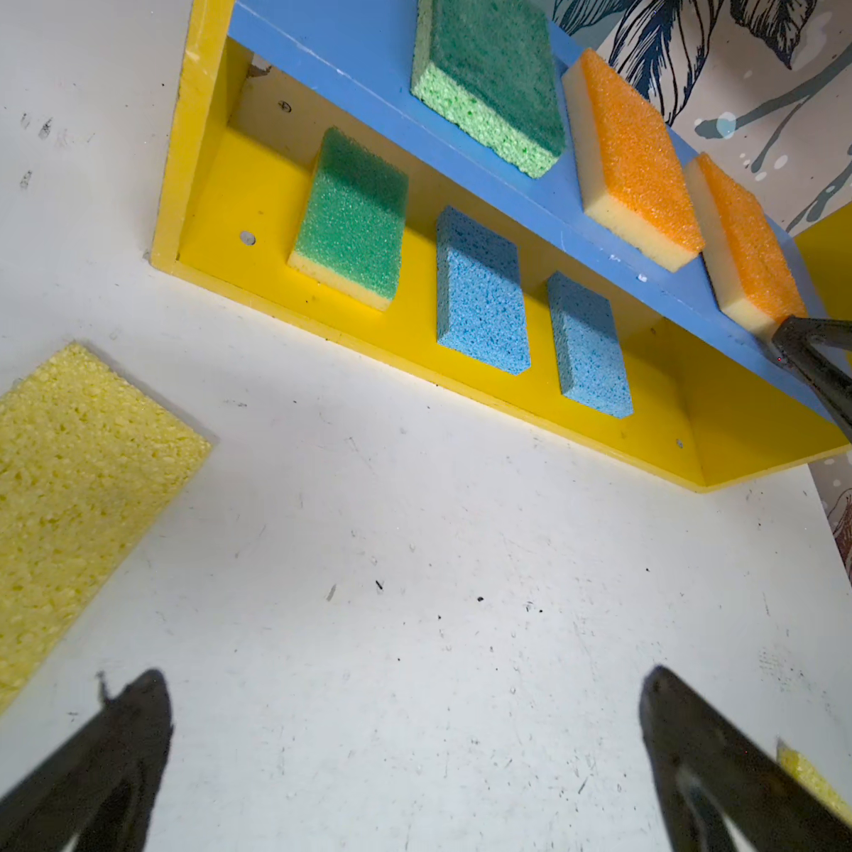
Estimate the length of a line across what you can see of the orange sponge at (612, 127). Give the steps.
Actual size ≈ 12.7 cm
Edge pixels: (587, 49), (656, 262)
Size in the image = √((656 - 587)² + (262 - 49)²) = 224 px
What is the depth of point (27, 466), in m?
0.19
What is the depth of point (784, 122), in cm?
50.4
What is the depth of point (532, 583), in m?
0.32
